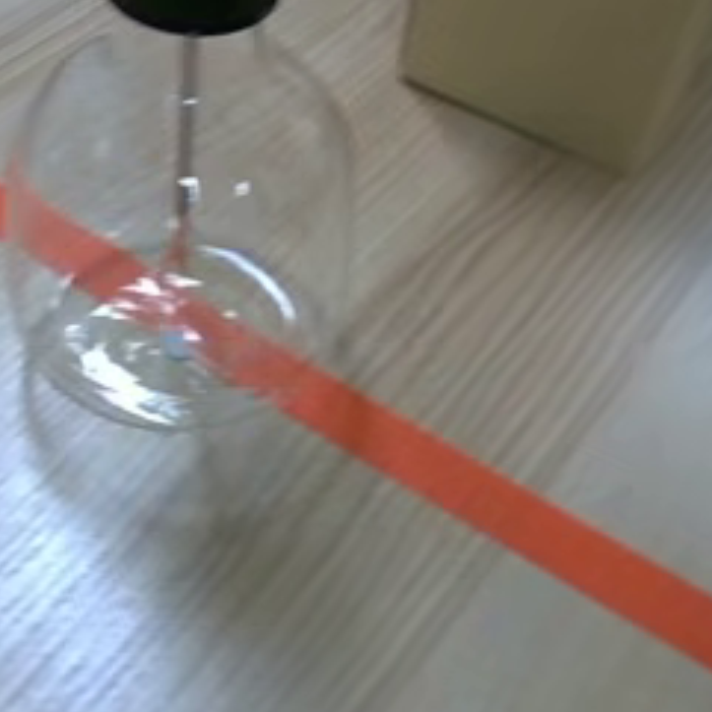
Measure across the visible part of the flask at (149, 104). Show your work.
Physical span ≈ 7.6 cm
Opposite edges: (31, 104), (335, 104)
Apparent span = 335 − 31 = 304 px
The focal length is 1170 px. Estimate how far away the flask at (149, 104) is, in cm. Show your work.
Depth = focal length × physical span ÷ apparent span = 1170 × 7.6 ÷ 304 = 29.2 cm
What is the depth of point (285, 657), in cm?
27.9
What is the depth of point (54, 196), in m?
0.282
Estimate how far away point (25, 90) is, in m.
0.425
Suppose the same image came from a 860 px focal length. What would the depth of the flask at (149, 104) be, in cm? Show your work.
Depth = focal length × physical span ÷ apparent span = 860 × 7.6 ÷ 304 = 21.5 cm
